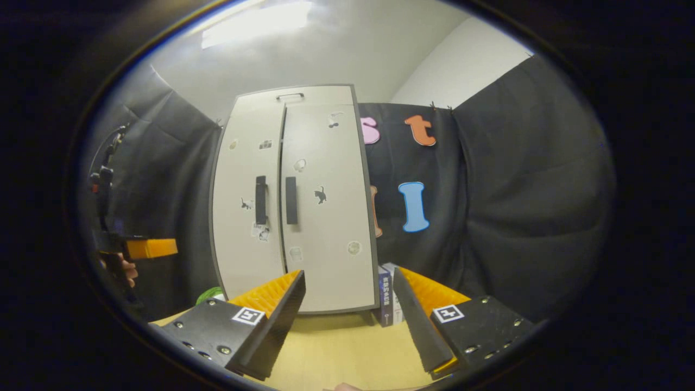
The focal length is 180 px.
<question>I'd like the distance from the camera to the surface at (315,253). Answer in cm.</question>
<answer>~46.5 centimeters.</answer>
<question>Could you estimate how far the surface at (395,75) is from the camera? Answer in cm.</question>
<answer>~179.7 centimeters.</answer>
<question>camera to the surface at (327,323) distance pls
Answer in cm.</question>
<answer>~49.5 centimeters.</answer>
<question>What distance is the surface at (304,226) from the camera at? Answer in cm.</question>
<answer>~47.5 centimeters.</answer>
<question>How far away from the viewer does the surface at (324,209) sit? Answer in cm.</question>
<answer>~49.3 centimeters.</answer>
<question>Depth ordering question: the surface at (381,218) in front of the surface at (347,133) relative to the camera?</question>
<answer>No.</answer>
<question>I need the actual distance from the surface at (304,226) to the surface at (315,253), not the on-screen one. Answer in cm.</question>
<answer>~9.5 centimeters.</answer>
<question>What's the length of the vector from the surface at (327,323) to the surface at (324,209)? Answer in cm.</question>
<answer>~50.3 centimeters.</answer>
